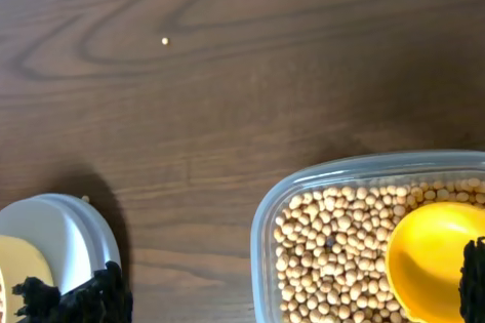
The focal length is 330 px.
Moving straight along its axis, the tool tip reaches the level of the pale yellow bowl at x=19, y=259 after 0.12 meters.
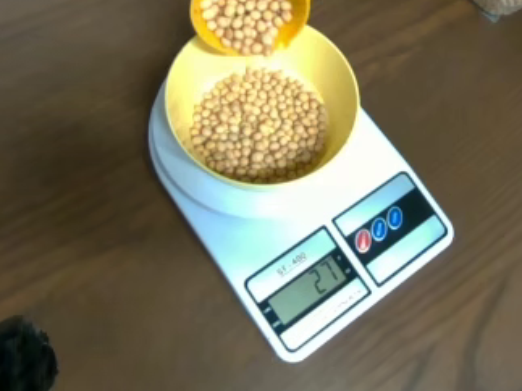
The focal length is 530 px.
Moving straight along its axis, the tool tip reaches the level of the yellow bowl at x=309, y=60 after 0.29 meters.
